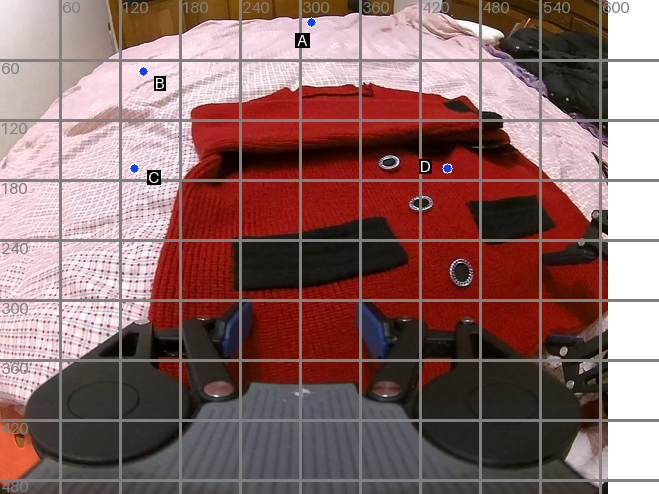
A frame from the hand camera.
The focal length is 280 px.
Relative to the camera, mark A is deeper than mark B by 397 mm.
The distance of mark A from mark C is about 1174 mm.
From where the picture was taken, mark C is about 298 mm away.
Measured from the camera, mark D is 281 mm away.
